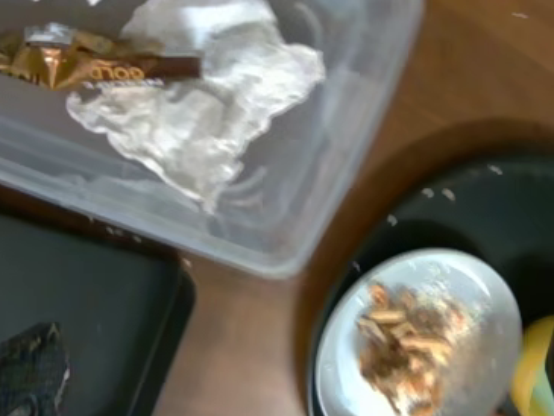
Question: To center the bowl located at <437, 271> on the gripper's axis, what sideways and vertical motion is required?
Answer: 104 millimeters to the right, 181 millimeters down.

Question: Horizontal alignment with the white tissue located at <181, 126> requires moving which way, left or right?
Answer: Left.

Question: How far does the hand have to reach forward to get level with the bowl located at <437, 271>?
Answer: 260 millimeters.

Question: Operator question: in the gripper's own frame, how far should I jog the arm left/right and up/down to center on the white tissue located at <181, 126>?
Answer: 86 millimeters to the left, 44 millimeters down.

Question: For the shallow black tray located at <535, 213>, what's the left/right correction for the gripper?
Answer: 194 millimeters to the right.

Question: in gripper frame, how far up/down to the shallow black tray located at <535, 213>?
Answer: 149 millimeters down.

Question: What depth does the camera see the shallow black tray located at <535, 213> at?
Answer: 429 millimeters.

